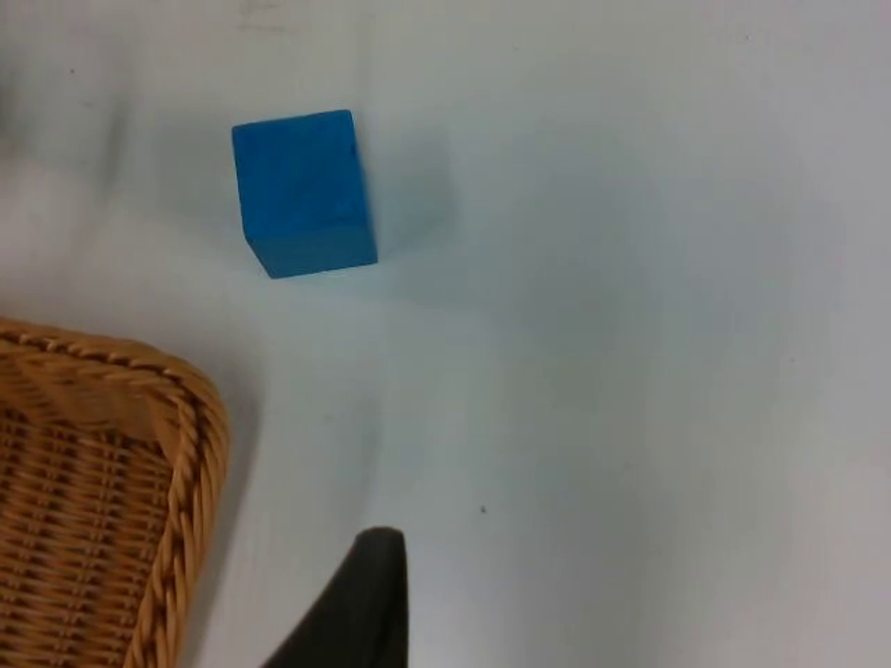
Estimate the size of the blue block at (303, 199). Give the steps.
Real size ≈ 6.6 cm
Edge pixels: (291, 118), (315, 272)
Size in the image = √((315 - 291)² + (272 - 118)²) = 156 px
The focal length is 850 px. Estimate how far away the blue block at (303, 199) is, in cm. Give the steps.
Distance from the camera = focal length × real size / size in the image = 850 × 6.6 / 156 = 36.0 cm
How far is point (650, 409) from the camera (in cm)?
36.4
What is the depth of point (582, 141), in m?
0.398
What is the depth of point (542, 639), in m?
0.341
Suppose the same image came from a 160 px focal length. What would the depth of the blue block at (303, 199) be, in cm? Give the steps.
Distance from the camera = focal length × real size / size in the image = 160 × 6.6 / 156 = 6.8 cm
